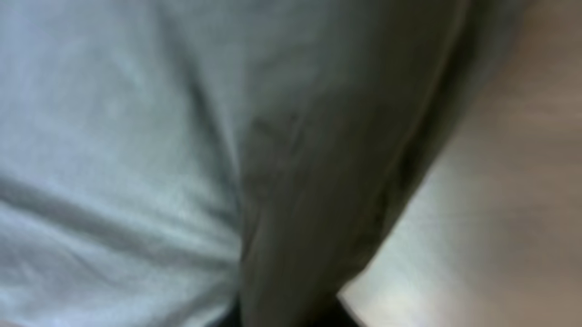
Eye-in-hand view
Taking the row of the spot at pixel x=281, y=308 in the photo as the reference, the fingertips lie above it.
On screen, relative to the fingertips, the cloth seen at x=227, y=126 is higher.
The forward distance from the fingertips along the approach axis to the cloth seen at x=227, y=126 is 3 cm.
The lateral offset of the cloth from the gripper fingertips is 2 cm left.
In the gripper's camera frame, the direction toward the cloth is up.
